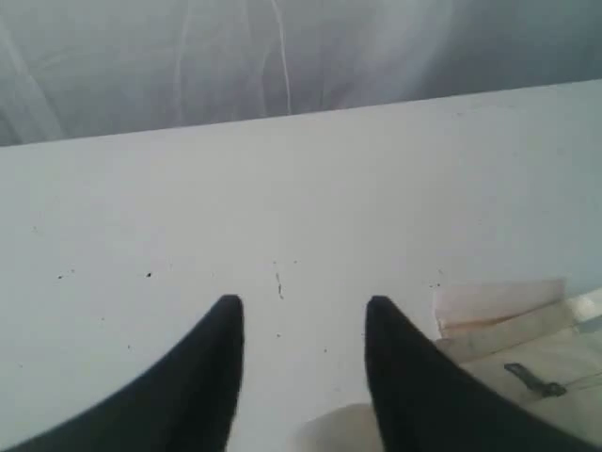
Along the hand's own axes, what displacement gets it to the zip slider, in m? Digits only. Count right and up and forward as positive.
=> [+0.148, -0.133, +0.125]
